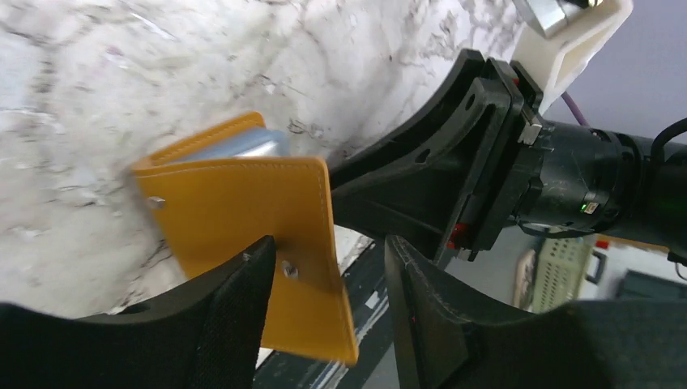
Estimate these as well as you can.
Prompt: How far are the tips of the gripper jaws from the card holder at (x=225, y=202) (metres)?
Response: 0.046 m

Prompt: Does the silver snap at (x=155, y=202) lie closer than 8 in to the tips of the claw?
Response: yes

